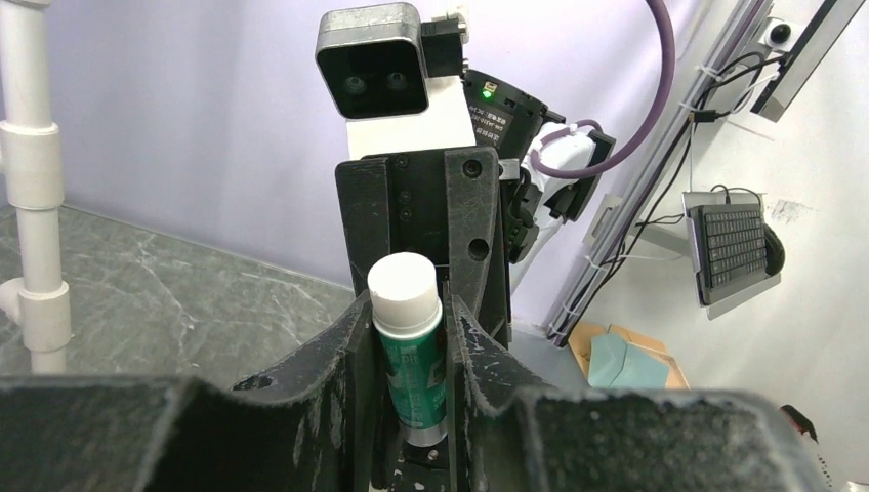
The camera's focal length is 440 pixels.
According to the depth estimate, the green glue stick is 0.114 m from the camera.
